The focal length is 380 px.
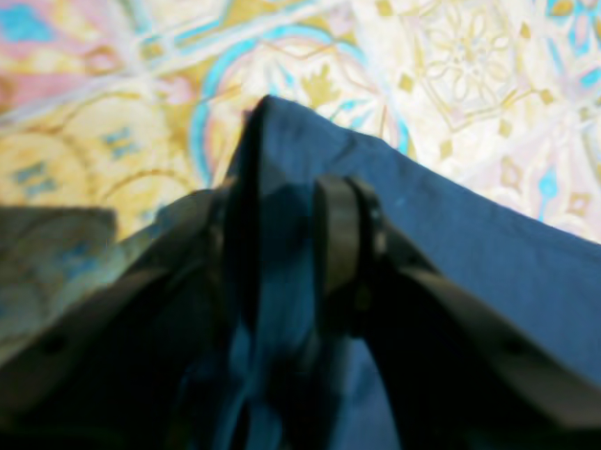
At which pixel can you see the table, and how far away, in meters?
(502,62), 0.178 meters

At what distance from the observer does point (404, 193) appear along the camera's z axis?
15.8 cm

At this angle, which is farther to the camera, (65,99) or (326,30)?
(326,30)

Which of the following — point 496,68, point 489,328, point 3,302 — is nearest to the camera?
point 489,328

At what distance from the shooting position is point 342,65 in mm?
154

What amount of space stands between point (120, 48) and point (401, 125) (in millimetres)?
111

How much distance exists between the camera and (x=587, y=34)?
195 millimetres

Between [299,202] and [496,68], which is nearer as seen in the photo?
[299,202]

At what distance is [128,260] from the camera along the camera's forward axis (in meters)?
0.126

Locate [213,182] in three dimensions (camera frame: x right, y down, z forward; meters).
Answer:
(-0.031, -0.015, 0.135)

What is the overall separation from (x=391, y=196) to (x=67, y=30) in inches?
5.17

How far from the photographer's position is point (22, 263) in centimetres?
11.7

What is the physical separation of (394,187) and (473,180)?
0.133ft

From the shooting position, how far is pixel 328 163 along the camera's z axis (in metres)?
0.141

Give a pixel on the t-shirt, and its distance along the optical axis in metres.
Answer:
(535, 306), 0.176 metres

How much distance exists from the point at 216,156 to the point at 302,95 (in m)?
0.042

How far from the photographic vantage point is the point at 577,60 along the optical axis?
19.2 cm

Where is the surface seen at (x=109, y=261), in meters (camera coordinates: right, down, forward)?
(-0.063, 0.012, 0.124)

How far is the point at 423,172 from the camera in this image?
162mm
